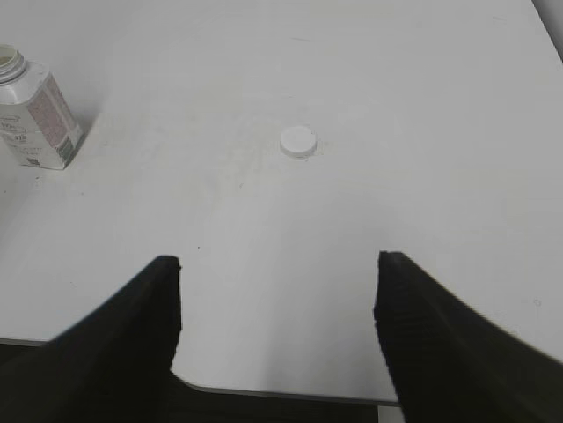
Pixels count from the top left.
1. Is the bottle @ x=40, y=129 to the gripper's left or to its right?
left
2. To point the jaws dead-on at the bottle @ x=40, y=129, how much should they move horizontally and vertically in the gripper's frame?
left: 22.0 centimetres / down: 4.1 centimetres
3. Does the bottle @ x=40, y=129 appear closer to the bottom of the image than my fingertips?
no
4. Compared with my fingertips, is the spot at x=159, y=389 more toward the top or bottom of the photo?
bottom
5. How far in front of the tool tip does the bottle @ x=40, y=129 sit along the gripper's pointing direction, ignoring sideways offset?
30.7 centimetres
